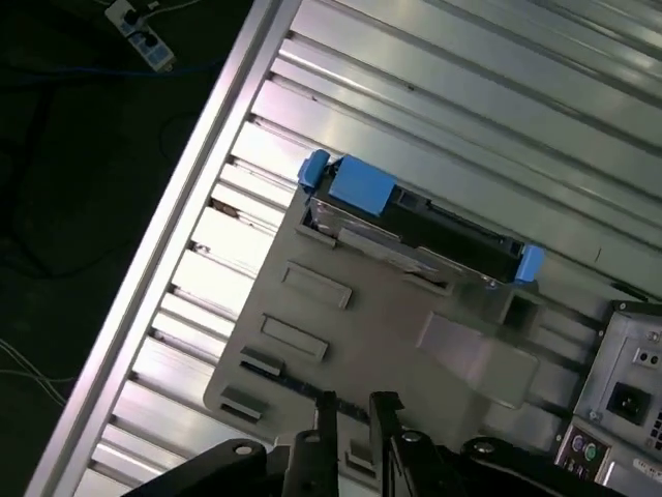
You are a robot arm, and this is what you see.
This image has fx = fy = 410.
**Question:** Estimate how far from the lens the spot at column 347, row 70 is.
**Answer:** It's about 35.0 centimetres away.

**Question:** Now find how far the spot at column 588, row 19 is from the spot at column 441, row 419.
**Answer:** 36.4 centimetres

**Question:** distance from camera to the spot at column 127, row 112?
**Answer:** It's 115.9 centimetres away.

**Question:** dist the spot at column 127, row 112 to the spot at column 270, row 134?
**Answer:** Just about 101.1 centimetres.

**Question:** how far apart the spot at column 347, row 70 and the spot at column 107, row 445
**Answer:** That's roughly 37.4 centimetres.

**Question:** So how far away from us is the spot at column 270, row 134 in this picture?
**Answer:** That's 34.7 centimetres.

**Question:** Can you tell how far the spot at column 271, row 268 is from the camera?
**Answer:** That's 33.5 centimetres.

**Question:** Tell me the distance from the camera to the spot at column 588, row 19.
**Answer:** 35.2 centimetres.

